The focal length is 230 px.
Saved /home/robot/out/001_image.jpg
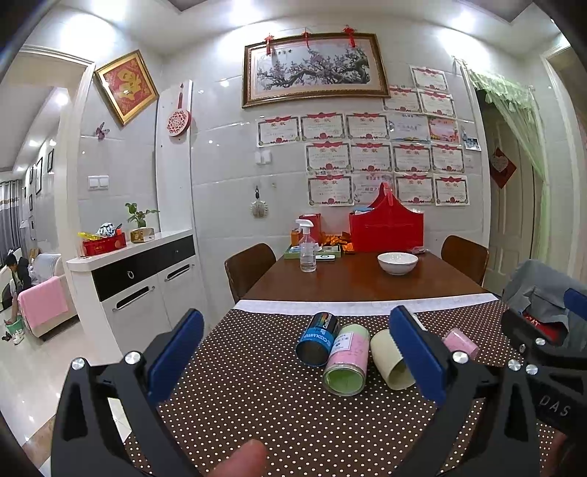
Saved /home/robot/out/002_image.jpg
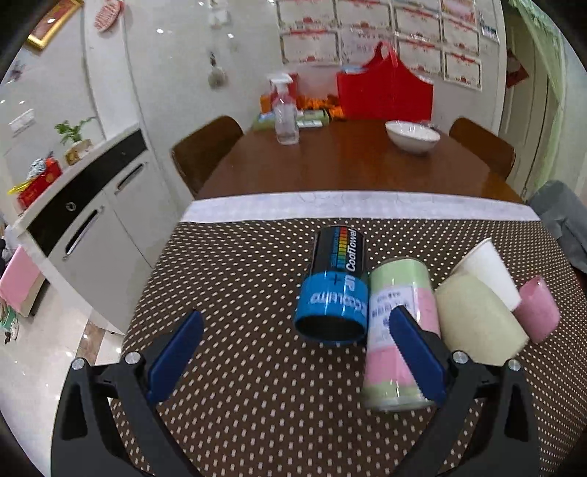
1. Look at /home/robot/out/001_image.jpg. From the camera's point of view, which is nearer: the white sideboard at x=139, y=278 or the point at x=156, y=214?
the white sideboard at x=139, y=278
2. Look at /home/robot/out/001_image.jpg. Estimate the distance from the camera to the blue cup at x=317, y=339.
around 37 centimetres
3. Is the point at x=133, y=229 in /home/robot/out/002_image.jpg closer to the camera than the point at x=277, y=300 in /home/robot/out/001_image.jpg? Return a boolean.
false
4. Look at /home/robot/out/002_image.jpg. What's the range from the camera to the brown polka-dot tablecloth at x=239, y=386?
around 18 centimetres
